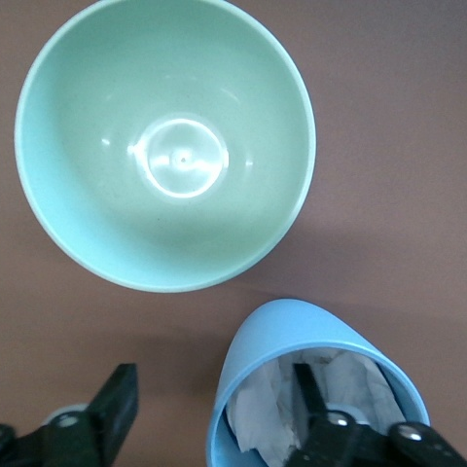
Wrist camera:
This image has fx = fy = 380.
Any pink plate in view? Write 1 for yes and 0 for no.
0
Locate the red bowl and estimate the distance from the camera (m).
no red bowl in view
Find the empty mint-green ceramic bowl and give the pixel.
(167,146)
